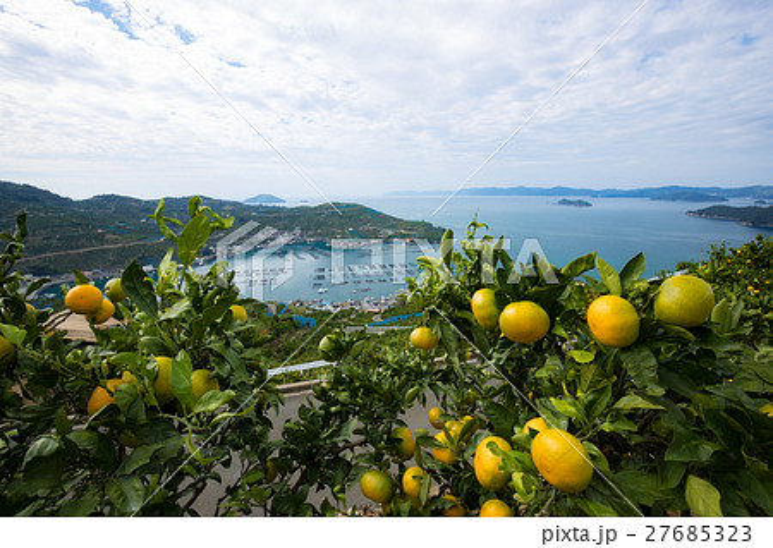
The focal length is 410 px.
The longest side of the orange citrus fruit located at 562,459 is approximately 2.7 in.
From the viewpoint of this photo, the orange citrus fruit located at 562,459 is 15.4 in away.
